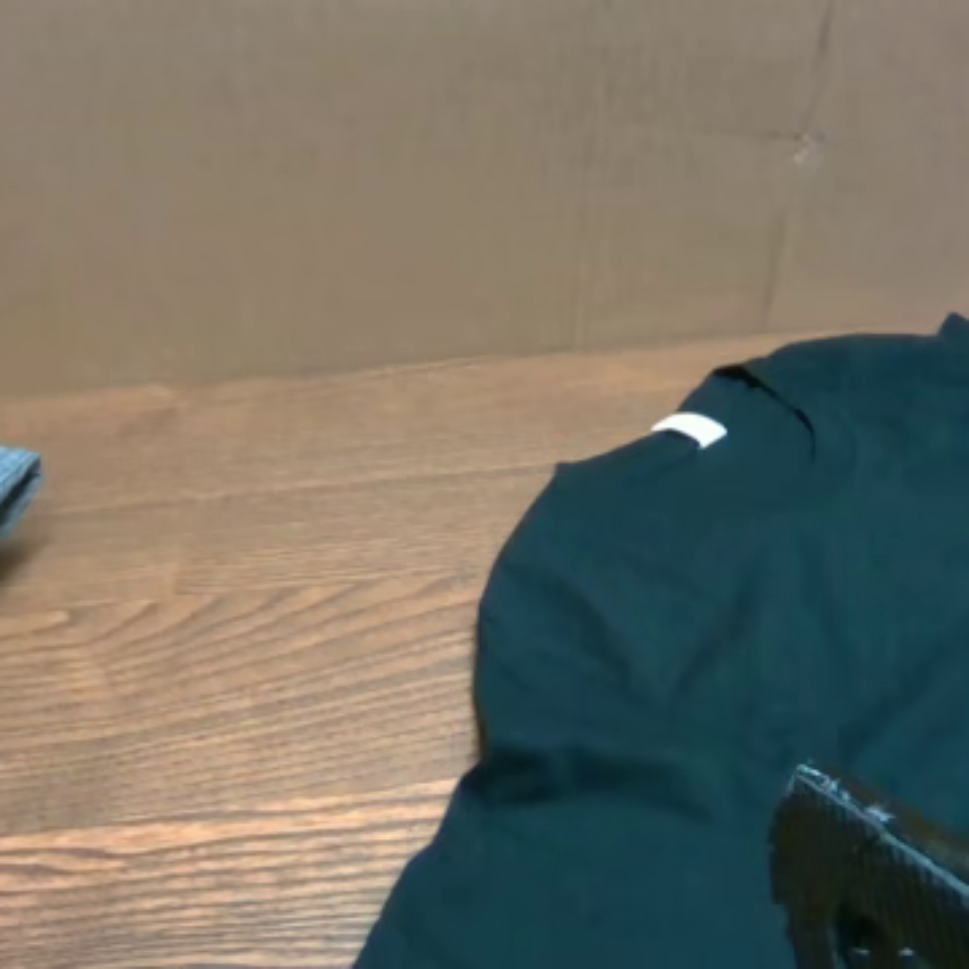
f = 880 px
(1) In the left-right direction, how far is the shirt at (903, 620) from the fingers? Use a full sentence.
Solution: The off-center distance of the shirt at (903, 620) from the gripper centerline is 22.5 centimeters right.
(2) How far forward until the jaws are level with the shirt at (903, 620)? Use a full sentence.
Solution: Depth-wise, along the approach, the shirt at (903, 620) lies in front of the fingers by 23.2 centimeters.
